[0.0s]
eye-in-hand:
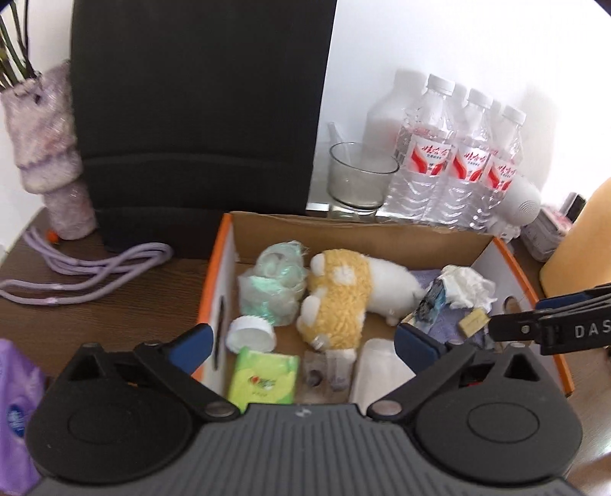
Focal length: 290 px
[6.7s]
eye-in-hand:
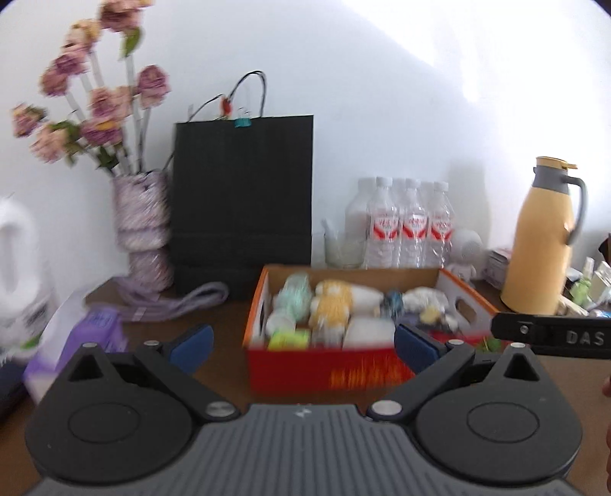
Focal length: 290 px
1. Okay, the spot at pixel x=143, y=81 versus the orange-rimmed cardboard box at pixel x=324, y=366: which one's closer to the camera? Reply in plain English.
That's the orange-rimmed cardboard box at pixel x=324, y=366.
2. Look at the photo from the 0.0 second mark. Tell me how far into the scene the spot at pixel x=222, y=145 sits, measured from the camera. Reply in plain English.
9.1in or so.
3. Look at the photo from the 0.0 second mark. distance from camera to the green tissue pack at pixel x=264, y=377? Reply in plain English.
Looks like 8.1in.
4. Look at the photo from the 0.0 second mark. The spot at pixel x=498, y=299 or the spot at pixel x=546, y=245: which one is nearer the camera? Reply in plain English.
The nearer one is the spot at pixel x=498, y=299.
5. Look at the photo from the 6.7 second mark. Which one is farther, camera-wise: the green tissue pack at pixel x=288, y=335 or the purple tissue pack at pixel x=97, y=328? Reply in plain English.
The green tissue pack is the farther one.
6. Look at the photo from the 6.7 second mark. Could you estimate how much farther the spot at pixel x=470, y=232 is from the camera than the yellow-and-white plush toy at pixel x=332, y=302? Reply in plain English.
It's 5.2in farther away.
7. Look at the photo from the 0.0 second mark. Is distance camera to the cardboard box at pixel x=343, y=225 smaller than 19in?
yep
